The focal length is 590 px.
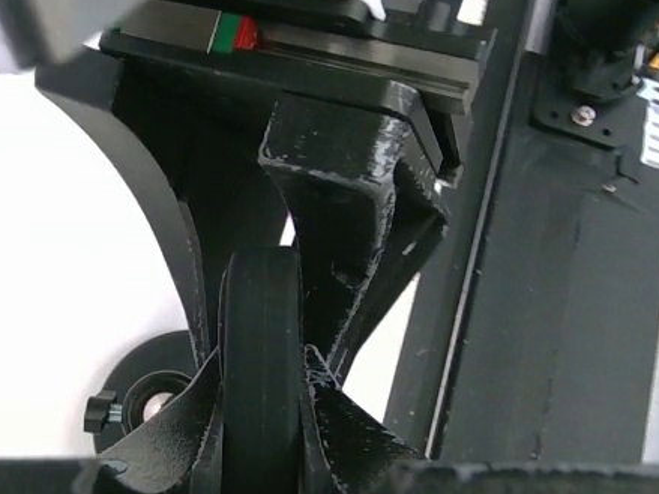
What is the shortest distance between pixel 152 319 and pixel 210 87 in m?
0.26

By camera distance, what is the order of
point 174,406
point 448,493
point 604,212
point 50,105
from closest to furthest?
point 448,493
point 174,406
point 50,105
point 604,212

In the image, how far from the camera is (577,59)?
458 millimetres

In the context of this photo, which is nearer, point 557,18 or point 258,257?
point 258,257

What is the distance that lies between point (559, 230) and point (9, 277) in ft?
1.19

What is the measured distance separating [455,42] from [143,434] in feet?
0.26

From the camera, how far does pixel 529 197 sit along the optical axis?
42.5 cm

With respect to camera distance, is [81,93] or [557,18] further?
[557,18]

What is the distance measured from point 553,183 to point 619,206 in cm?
4.9

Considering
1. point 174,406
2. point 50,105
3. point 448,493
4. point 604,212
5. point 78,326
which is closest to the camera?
point 448,493

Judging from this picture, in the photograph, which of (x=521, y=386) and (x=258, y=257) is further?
(x=521, y=386)

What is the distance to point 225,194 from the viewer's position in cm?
15.8

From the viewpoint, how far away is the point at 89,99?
0.370 ft

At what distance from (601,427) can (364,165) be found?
0.35 m

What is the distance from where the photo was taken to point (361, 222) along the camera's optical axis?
11.1 cm

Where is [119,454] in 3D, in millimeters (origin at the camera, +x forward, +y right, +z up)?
(77, -29, -28)

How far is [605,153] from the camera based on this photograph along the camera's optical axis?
44.6 cm

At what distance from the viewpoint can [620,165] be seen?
44.3 cm

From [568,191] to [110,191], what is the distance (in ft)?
1.03

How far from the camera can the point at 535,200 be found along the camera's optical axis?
42.5 cm

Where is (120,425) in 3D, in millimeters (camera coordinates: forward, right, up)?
(318, -118, -101)

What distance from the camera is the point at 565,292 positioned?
407 mm

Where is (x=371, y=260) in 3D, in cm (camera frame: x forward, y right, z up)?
(12.4, 0.8, -0.3)
